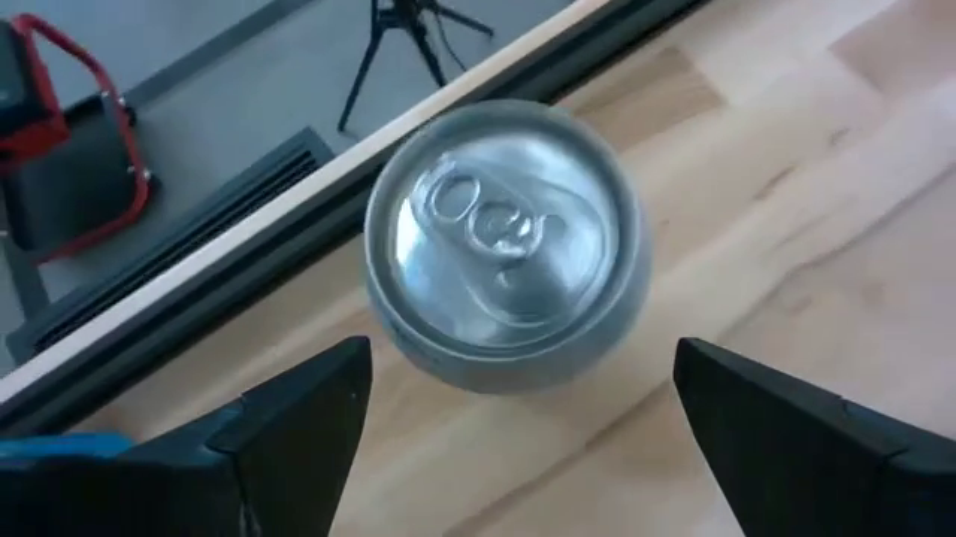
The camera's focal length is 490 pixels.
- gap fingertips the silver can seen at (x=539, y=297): 2.1 centimeters
